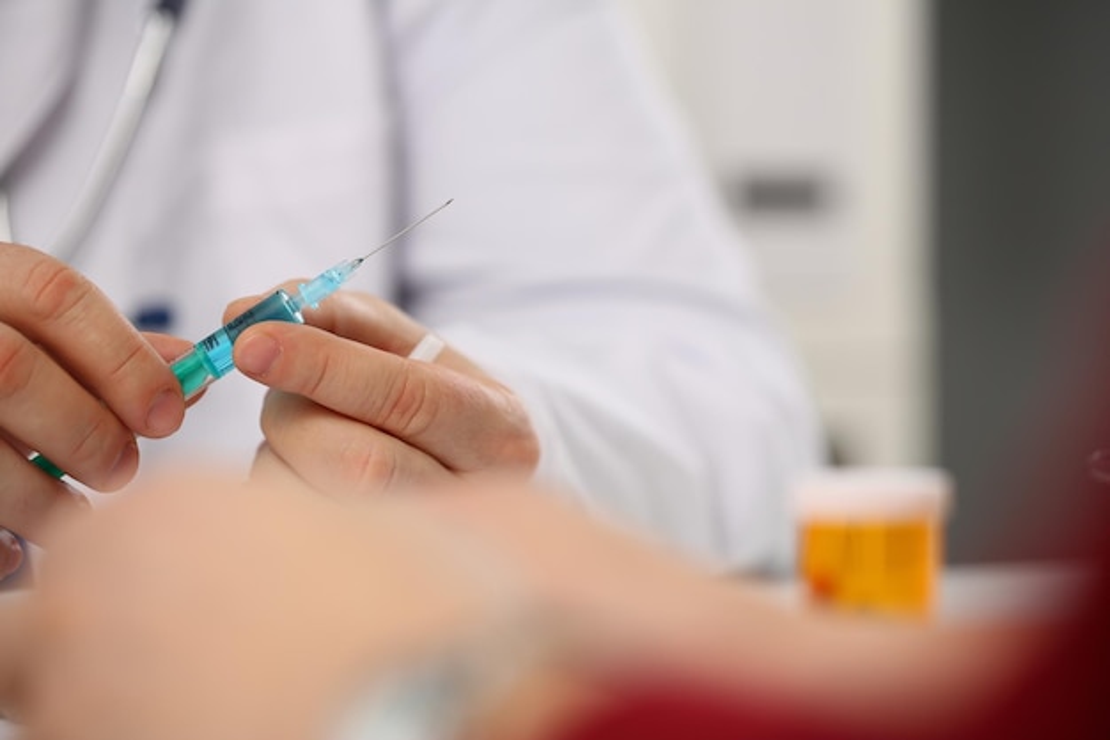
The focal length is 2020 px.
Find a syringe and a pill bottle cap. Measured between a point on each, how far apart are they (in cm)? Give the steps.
Syringe: at (268, 309), depth ≈ 46.1 cm
Pill bottle cap: at (873, 494), depth ≈ 59.5 cm
Gap in the image plane ≈ 16.7 cm
Depth gap = 59.5 - 46.1 = 13.4 cm
Distance = sqrt(gap in the image plane^2 + depth gap^2) = sqrt(16.7^2 + 13.4^2) = 21.4 cm
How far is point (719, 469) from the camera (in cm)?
67.1
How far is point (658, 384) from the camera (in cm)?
64.8
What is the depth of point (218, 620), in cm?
30.6
